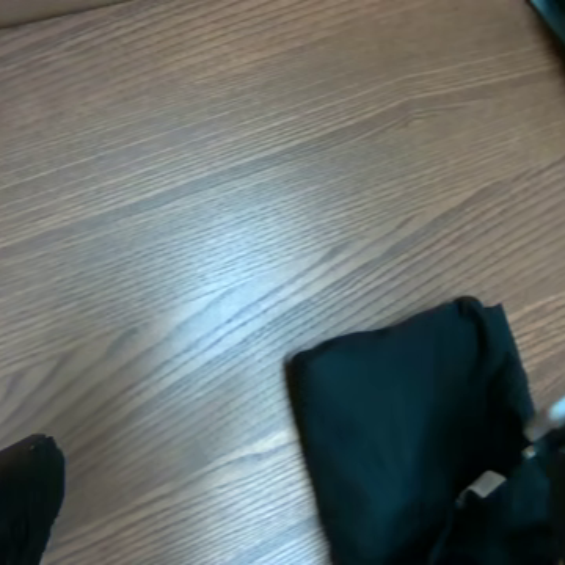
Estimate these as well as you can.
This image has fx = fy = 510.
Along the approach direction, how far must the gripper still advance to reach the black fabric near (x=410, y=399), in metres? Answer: Close to 0.257 m.
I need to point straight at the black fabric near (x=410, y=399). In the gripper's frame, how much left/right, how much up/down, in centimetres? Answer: Move 8.1 cm to the right and 19.2 cm down.
